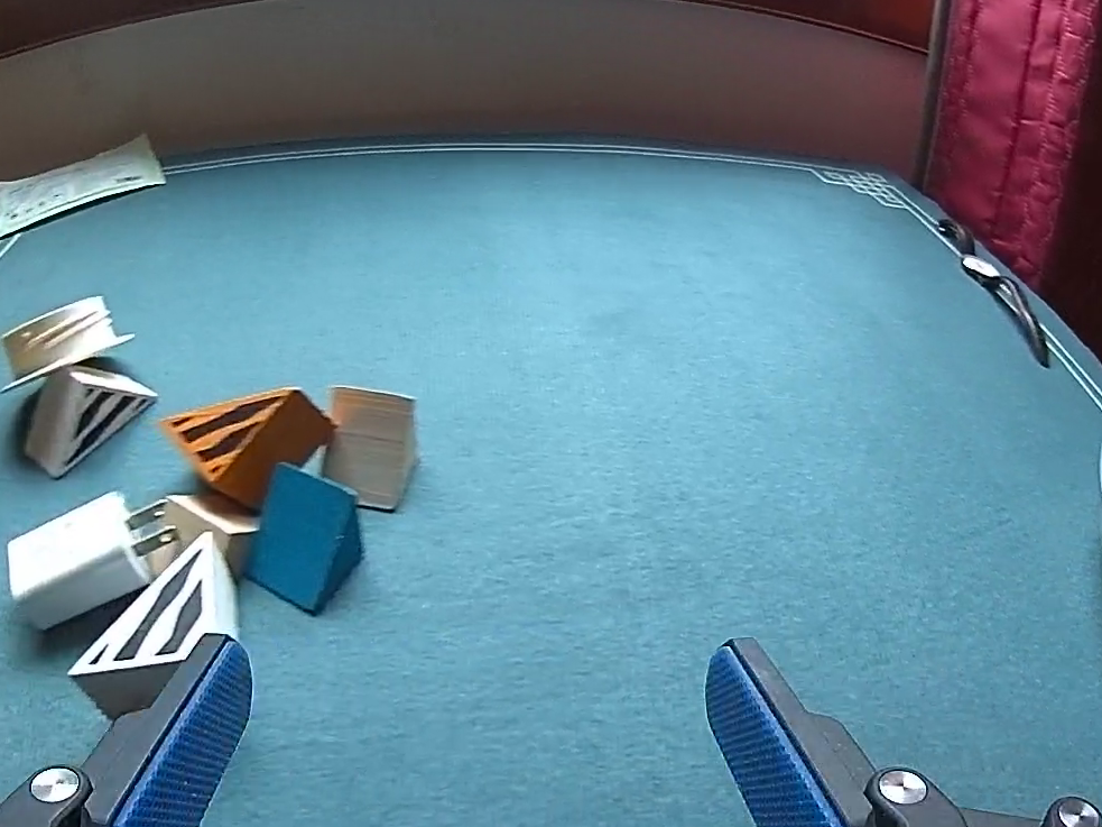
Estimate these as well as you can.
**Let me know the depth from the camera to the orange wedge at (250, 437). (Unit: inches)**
About 8.2 in

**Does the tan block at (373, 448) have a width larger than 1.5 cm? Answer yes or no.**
Yes

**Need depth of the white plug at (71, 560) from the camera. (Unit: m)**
About 0.184 m

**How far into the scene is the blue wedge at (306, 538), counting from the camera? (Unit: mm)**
About 204 mm

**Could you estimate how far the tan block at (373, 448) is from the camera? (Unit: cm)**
About 23.4 cm

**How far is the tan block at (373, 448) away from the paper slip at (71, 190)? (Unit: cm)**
About 39.6 cm

